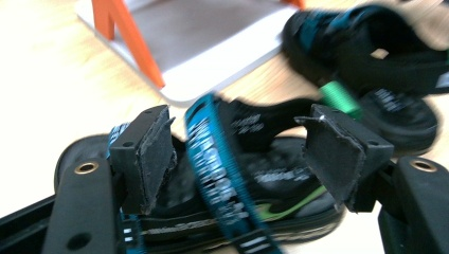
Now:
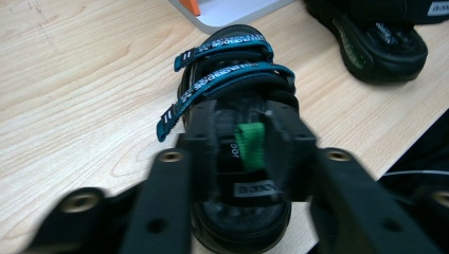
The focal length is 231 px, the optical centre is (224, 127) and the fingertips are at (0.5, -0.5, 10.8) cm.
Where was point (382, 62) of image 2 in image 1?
[391, 137]
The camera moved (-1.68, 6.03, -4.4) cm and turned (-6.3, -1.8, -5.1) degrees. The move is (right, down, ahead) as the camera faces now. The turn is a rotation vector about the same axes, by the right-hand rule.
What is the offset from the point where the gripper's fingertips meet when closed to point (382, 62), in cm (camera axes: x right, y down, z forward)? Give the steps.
Same point in image 1: (391, 137)
Lens distortion: small
Without the rotation = (391, 137) rotated by (6.3, 1.8, 5.1) degrees = (401, 127)
Shift in y = 127 - 62 = 65 px
Pixels from centre = 127 - 127 = 0 px
Depth = (focal length · move down - pixels from centre · move ahead) / shift = (231 · 6.03 - 0 · (-4.4)) / 65 = (1392.93 - 0) / 65 = 1392.93 / 65 = 21.4 cm
Right of the camera ≈ 14.8 cm
Down from the camera ≈ -6.0 cm
From the fingertips = (right, down, depth) - fingertips = (14.8, -6.0, 21.4) - (0.5, -0.5, 10.8) = (14.3, -5.5, 10.6) cm
Is that point where the fingertips would close? no
